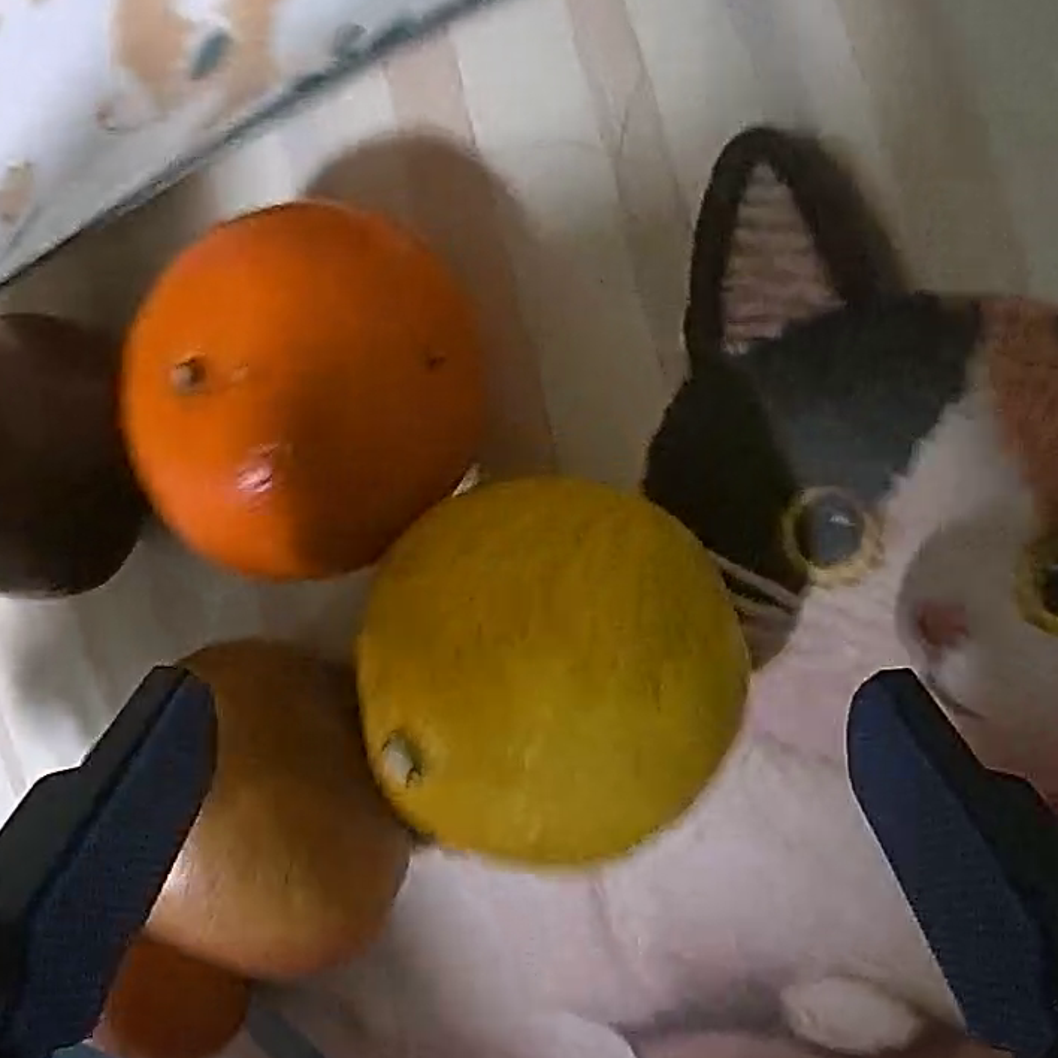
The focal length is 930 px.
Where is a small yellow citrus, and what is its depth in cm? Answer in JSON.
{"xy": [550, 671], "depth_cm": 10.7}
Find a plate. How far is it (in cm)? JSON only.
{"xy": [384, 12], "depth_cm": 14.2}
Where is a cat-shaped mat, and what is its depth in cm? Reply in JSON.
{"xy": [984, 434], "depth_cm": 12.5}
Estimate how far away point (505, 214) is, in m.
0.158
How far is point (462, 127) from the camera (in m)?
0.160
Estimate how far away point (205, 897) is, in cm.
14.3
